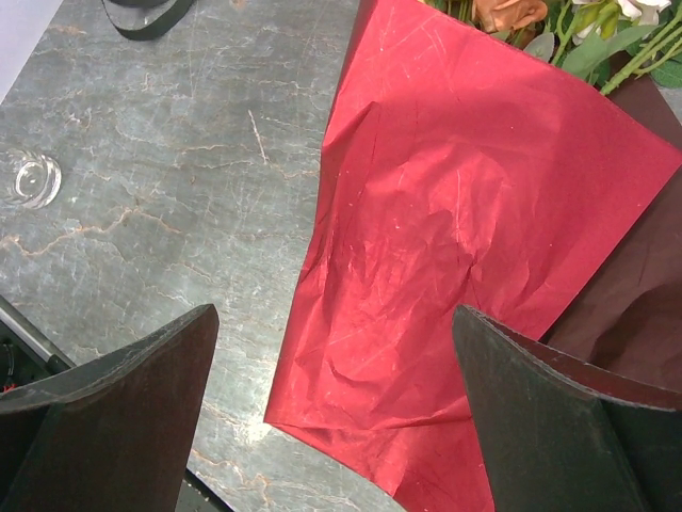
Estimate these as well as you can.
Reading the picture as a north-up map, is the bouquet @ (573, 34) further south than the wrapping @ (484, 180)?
no
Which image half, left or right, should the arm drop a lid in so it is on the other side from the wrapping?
left
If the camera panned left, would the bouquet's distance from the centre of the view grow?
yes
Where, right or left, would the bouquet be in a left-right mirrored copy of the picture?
left
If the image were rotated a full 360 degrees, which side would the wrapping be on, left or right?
right
